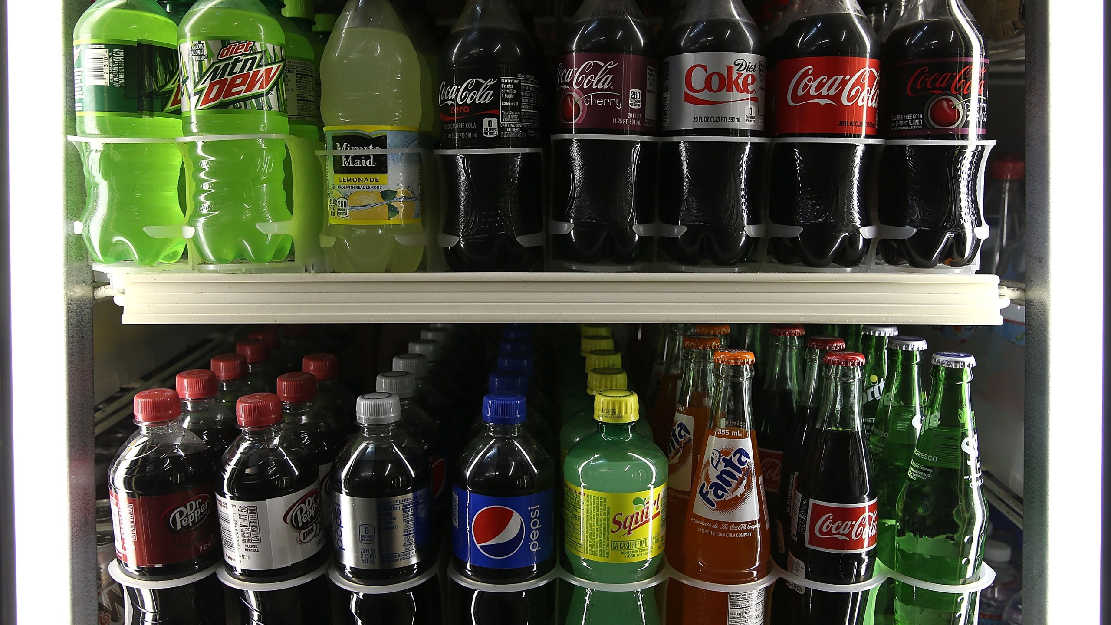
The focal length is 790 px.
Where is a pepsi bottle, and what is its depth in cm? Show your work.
Position in the image: (503, 519)
Opposite edges: (503, 393), (503, 622)
Size in pixels = 622 - 393 = 229 px
Actual size ~ 15.5 cm
Depth = focal length * actual size / size in pixels = 790 * 15.5 / 229 = 53.5 cm
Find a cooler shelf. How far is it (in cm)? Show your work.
Position in the image: (561, 299)
Opposite edges: (121, 299), (1008, 299)
Size in pixels = 1008 - 121 = 887 px
Actual size ~ 55.0 cm
Depth = focal length * actual size / size in pixels = 790 * 55.0 / 887 = 49.0 cm
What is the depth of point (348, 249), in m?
0.547
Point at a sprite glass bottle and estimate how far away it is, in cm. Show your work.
Position in the image: (875, 369)
Opposite edges: (868, 435), (878, 326)
Size in pixels = sqrt((878 - 868)**2 + (435 - 326)**2) = 109 px
Actual size ~ 9.6 cm
Depth = focal length * actual size / size in pixels = 790 * 9.6 / 109 = 69.6 cm
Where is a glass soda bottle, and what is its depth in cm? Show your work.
Position in the image: (689, 430)
Opposite edges: (669, 560), (702, 335)
Size in pixels = sqrt((702 - 669)**2 + (560 - 335)**2) = 227 px
Actual size ~ 17.7 cm
Depth = focal length * actual size / size in pixels = 790 * 17.7 / 227 = 61.6 cm
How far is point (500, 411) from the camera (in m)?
0.534
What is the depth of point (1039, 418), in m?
0.502
